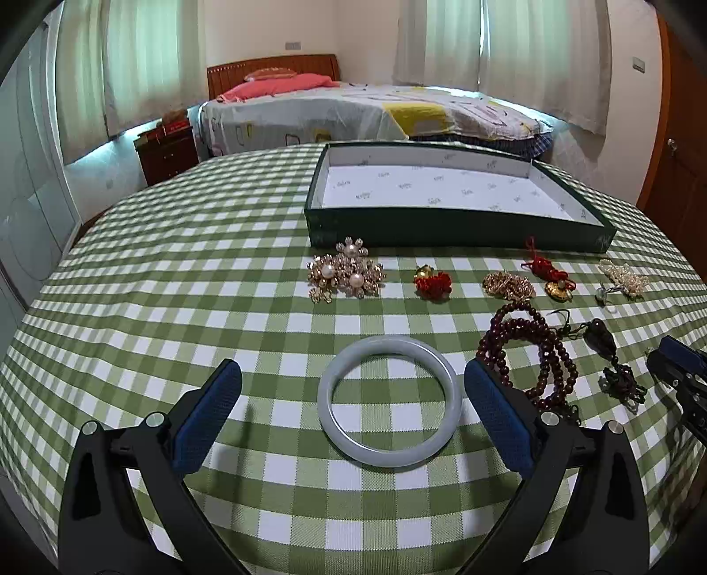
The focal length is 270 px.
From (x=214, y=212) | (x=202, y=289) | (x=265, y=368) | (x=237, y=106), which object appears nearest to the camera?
(x=265, y=368)

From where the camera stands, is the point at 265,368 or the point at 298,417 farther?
the point at 265,368

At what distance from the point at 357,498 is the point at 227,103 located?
212.8 centimetres

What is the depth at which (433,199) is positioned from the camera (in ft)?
0.918

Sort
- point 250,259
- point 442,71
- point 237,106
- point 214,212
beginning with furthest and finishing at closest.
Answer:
point 442,71 > point 237,106 > point 214,212 > point 250,259

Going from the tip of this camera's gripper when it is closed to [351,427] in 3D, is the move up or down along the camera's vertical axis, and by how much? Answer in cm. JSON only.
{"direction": "down", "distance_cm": 3.1}

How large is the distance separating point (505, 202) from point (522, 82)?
1.629m

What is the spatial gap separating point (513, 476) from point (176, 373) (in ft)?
0.625

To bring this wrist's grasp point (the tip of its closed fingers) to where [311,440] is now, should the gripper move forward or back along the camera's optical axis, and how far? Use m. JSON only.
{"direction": "back", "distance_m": 0.020}

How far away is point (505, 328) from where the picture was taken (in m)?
0.146

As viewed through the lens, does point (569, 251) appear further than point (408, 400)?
Yes

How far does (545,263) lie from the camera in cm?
18.3

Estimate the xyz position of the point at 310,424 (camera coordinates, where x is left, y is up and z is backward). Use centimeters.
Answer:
(2.1, -6.6, -11.6)

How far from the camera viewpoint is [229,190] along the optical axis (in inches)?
12.79

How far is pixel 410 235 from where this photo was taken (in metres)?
0.208

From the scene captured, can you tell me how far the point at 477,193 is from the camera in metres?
0.298

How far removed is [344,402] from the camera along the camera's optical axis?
0.125 m

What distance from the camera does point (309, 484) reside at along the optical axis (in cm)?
9.4

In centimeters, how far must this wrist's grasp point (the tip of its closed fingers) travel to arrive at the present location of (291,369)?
3.6

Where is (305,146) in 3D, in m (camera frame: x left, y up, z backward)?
(0.089, 0.255, -0.451)

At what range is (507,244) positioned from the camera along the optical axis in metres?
0.213

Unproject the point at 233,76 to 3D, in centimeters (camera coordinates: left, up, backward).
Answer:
(104.0, 181.1, -167.0)

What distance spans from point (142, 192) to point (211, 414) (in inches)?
20.28

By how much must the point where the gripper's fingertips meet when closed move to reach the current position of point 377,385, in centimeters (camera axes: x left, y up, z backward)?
(-1.2, -1.6, -0.1)

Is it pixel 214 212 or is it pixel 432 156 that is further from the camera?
pixel 432 156

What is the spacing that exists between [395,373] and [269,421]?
0.225 ft

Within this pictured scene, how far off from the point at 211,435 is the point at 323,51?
10.418ft
